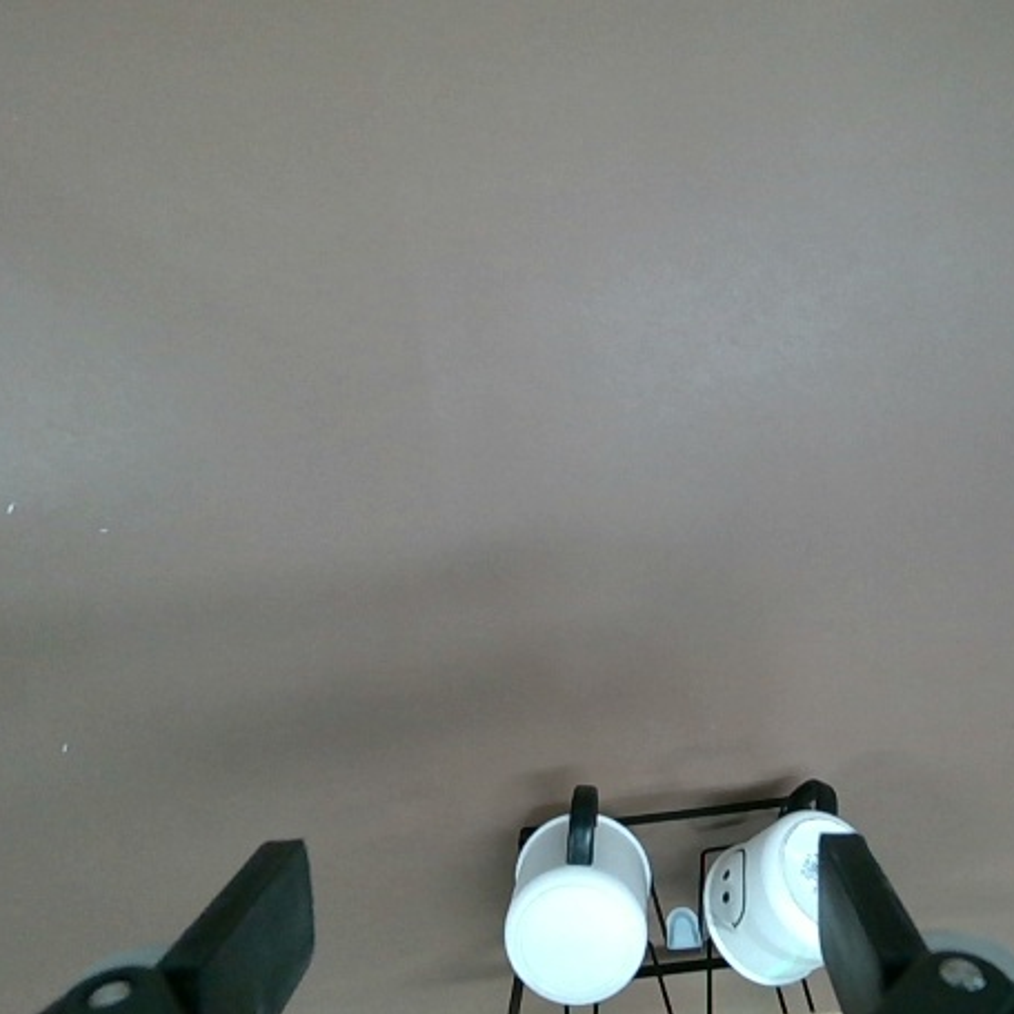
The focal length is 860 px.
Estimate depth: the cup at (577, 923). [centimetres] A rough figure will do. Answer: 51 cm
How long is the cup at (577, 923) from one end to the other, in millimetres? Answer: 127 mm
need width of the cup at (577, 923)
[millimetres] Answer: 80 mm
